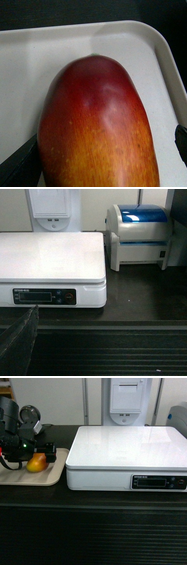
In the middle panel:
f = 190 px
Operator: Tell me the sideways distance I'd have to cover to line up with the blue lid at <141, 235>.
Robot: 111 mm right, approximately.
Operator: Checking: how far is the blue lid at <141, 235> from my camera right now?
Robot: 502 mm, roughly.
